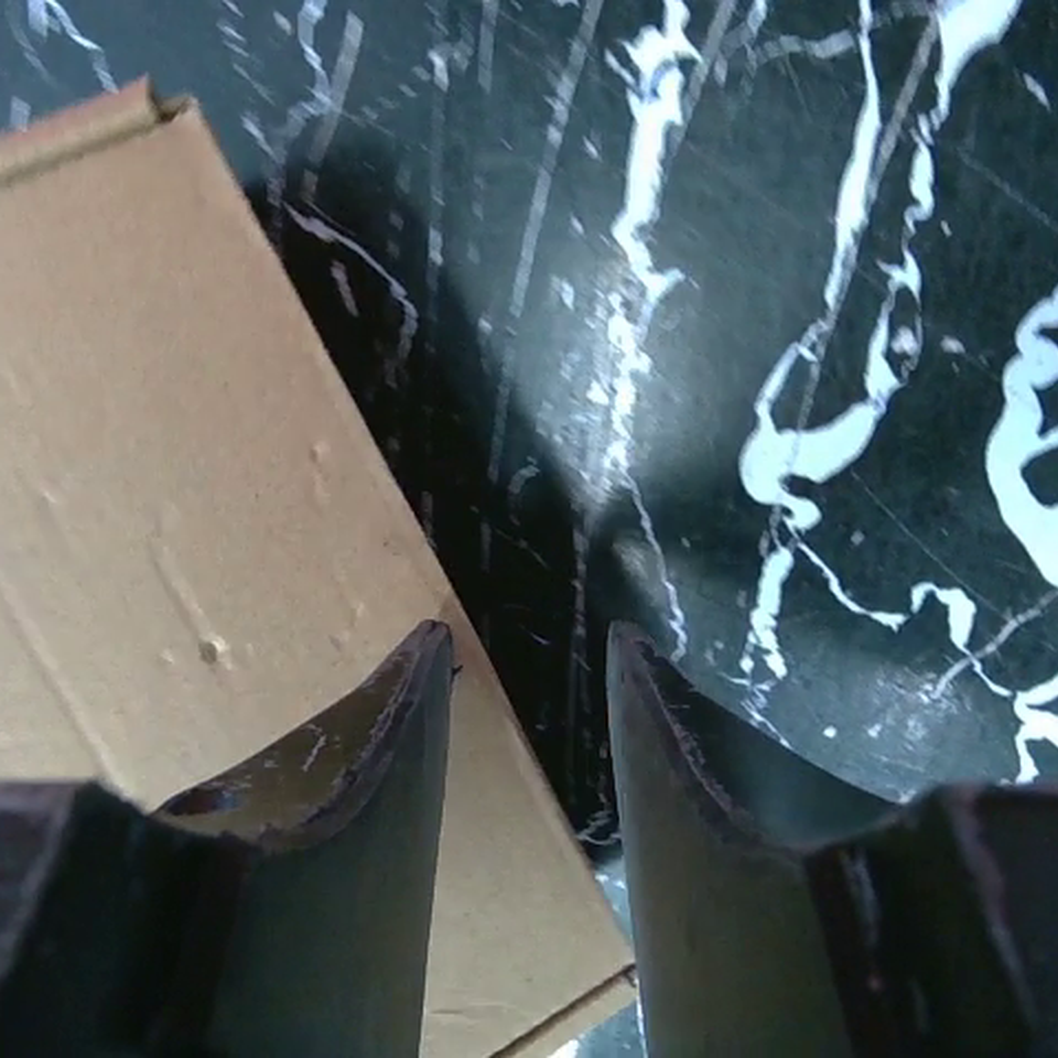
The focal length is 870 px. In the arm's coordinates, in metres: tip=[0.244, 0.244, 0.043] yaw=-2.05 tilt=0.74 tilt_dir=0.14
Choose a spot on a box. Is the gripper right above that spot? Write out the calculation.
Box: pixel (124, 538)
Going straight down, the gripper lands at: (609, 590)
Offset right in the image ≈ -0.059 m
Offset up in the image ≈ 0.021 m
Image right, in the arm's axes = (cos(yaw), sin(yaw)) = (cos(-2.05), sin(-2.05)) = (-0.461, -0.887)
Image up, in the arm's axes = (-sin(yaw), cos(yaw)) = (0.887, -0.461)
Move = offset right × image right + offset up × image up = -0.059 × (-0.461, -0.887) + 0.021 × (0.887, -0.461) = (0.046, 0.043) m
Goal = tip + move = (0.244, 0.244) + (0.046, 0.043) = (0.290, 0.287) m
Length of the move = √(0.046² + 0.043²) = 0.063 m
Lined up (within 0.02 m)? 0.063 ≥ 0.02, so no
